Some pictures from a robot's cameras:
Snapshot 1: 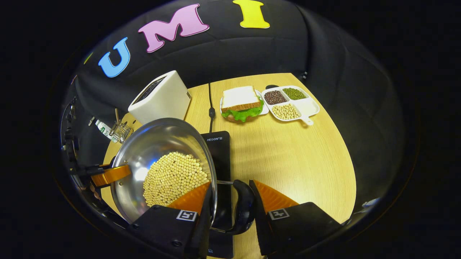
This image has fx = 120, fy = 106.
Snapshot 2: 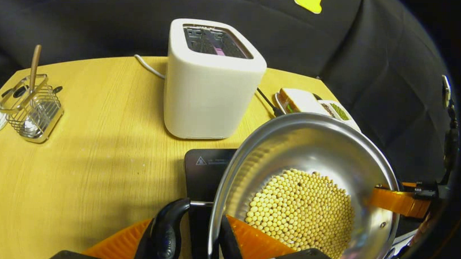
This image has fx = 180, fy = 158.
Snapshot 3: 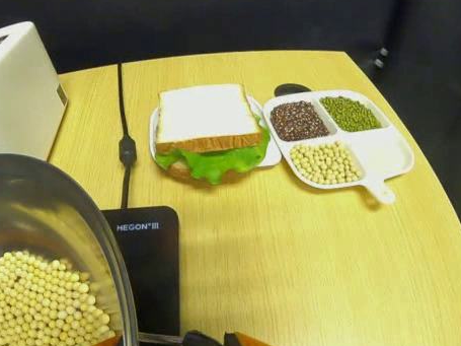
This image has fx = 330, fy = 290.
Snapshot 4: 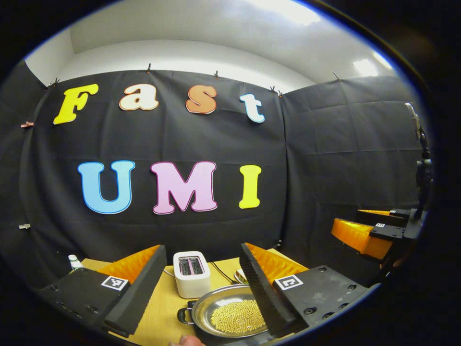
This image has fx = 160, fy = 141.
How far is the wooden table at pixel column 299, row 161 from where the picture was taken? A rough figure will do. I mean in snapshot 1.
~0.20 m

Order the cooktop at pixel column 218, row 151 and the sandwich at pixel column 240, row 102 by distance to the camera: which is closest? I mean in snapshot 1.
The cooktop

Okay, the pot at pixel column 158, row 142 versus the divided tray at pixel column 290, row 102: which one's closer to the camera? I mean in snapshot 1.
The pot

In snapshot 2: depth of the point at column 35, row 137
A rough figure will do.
~0.15 m

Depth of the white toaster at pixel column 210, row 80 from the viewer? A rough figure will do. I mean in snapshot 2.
~0.19 m

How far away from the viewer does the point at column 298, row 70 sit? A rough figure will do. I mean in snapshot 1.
~0.59 m

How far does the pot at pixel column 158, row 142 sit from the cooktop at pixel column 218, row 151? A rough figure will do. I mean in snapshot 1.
~0.13 m

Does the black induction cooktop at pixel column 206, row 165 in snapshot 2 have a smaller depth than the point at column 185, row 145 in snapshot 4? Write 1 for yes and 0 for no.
1

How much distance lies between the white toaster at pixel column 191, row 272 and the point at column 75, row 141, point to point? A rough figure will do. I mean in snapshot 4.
~0.89 m

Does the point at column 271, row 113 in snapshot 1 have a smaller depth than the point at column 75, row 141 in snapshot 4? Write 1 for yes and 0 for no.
1

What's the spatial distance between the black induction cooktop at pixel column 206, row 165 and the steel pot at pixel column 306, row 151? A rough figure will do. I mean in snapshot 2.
~0.13 m

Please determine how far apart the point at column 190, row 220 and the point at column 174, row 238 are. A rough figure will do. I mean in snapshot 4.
~0.14 m

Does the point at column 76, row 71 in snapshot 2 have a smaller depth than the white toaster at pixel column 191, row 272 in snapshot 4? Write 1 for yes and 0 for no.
1

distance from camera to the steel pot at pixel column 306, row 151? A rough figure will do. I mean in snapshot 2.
~0.22 m

